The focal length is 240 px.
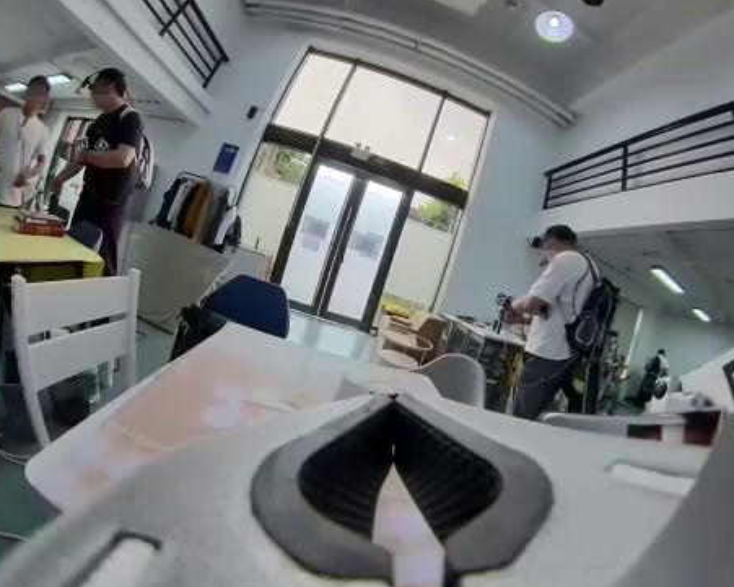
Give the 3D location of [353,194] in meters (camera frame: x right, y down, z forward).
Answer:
(-0.228, -1.585, 3.747)

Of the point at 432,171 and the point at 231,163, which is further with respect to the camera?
the point at 432,171

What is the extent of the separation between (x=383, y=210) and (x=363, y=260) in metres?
0.880

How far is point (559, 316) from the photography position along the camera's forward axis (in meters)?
1.173

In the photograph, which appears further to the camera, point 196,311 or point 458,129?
point 458,129

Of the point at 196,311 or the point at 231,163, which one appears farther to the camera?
the point at 231,163

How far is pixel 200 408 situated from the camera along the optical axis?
382 mm

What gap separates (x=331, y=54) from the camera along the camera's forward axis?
331.6 centimetres

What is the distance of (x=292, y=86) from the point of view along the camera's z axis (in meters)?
3.413

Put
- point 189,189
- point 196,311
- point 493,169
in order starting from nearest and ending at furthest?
point 196,311 < point 189,189 < point 493,169

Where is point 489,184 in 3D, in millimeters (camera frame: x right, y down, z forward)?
(1978, -1787, 3485)

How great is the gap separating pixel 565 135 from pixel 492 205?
215.3 centimetres

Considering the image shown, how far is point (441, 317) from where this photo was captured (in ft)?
11.427

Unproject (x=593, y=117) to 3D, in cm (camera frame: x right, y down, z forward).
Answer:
(365.6, -287.3, 244.8)

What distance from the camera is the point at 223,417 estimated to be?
38.8 cm

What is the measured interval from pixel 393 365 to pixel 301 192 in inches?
114.20

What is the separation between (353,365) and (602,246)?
4533 millimetres

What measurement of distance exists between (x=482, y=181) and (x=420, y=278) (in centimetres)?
192.8

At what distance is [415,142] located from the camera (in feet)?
11.980

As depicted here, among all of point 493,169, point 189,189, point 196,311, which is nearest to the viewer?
point 196,311

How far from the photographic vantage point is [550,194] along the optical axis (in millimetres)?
3389

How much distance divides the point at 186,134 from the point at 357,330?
4.319 m

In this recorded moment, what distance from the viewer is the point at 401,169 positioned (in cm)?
365.6
